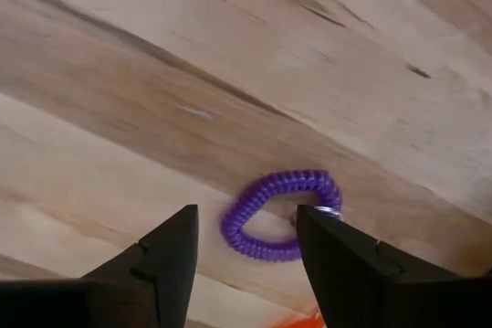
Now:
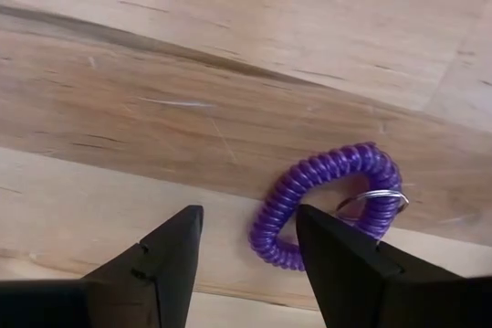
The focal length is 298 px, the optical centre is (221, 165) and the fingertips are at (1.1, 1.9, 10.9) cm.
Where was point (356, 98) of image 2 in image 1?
[321, 135]
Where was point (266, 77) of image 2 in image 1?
[258, 105]
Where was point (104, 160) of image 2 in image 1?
[124, 140]
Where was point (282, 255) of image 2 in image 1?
[242, 242]
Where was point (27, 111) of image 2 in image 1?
[75, 90]
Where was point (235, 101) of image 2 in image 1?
[231, 118]
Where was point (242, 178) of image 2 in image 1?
[223, 176]
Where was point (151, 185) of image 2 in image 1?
[153, 168]
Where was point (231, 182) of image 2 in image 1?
[214, 178]
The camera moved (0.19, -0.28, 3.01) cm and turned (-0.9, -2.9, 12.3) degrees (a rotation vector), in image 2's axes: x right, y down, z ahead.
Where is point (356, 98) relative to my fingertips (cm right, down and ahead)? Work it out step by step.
Same point in image 1: (321, 135)
Lens distortion: small
Corrected for the turn = (321, 135) rotated by (0.9, 2.9, -12.3) degrees = (329, 107)
Parallax in x = 329 - 356 = -27 px
Pixels from centre = 329 - 221 = 108 px
Depth = (focal length × move right - pixels from centre × move ahead) / parallax = (298 × 0.19 - 108 × 3.01) / (-27) = (56.62 - 325.08) / (-27) = -268.46 / (-27) = 9.9 cm
Right of the camera = (x - centre x) × depth / focal length = (356 - 221) × 9.9 / 298 = 4.5 cm
Down from the camera = (y - centre y) × depth / focal length = (98 - 165) × 9.9 / 298 = -2.2 cm
Offset = (right, down, depth) - fingertips = (4.5, -2.2, 9.9) - (1.1, 1.9, 10.9) = (3.4, -4.1, -1.0) cm
Between the fingers? no
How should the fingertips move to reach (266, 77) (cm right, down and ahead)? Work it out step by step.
Same point in image 1: (258, 105)
Lens distortion: small
Corrected for the turn = (258, 105) rotated by (0.9, 2.9, -12.3) degrees = (259, 92)
Parallax in y = 92 - 77 = 15 px
Pixels from centre = 92 - 165 = -73 px
Depth = (focal length × move down - pixels from centre × move ahead) / parallax = (298 × (-0.28) - (-73) × 3.01) / 15 = (-83.44 - (-219.73)) / 15 = 136.29 / 15 = 9.1 cm
Right of the camera = (x - centre x) × depth / focal length = (266 - 221) × 9.1 / 298 = 1.4 cm
Down from the camera = (y - centre y) × depth / focal length = (77 - 165) × 9.1 / 298 = -2.7 cm
Offset = (right, down, depth) - fingertips = (1.4, -2.7, 9.1) - (1.1, 1.9, 10.9) = (0.3, -4.6, -1.8) cm
Between the fingers? no
